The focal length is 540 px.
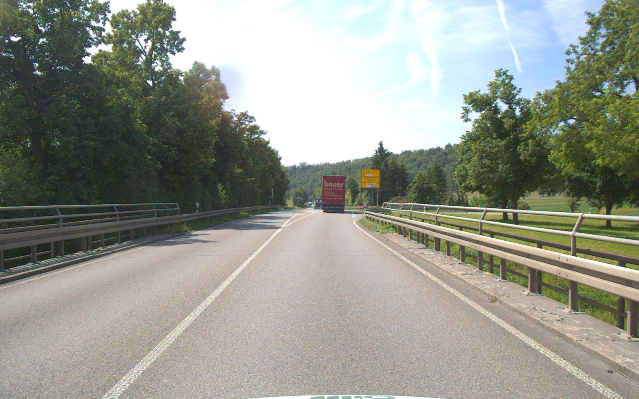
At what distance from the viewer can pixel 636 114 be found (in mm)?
24644

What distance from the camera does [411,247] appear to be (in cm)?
1616

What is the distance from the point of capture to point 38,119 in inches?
890

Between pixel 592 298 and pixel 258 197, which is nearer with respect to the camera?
pixel 592 298

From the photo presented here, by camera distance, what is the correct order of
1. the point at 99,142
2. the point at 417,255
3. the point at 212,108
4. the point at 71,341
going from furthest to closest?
the point at 212,108, the point at 99,142, the point at 417,255, the point at 71,341

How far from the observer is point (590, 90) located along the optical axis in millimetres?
31963

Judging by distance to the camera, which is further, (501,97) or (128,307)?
(501,97)

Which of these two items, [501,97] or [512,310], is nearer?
[512,310]

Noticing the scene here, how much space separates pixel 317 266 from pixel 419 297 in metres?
3.96

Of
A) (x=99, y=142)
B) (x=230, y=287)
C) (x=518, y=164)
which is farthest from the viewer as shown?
(x=518, y=164)

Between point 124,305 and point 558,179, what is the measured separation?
42.9 m

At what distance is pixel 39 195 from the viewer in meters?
17.8

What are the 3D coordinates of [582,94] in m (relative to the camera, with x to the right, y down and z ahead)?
(14.68, -5.51, 30.58)

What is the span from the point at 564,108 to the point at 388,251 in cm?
2268

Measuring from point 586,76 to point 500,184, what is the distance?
14.4 m

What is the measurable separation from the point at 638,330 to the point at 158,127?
1099 inches

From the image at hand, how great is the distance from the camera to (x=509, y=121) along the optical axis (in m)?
41.7

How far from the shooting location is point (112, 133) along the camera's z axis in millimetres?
22548

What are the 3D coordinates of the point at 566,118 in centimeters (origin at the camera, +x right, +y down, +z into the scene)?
(1584, -487, 3518)

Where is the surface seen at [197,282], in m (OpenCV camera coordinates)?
(-2.30, 1.49, 9.67)

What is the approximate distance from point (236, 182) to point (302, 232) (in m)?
32.0

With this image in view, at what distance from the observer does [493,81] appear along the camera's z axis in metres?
44.3

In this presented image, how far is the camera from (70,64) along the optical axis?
80.2 ft
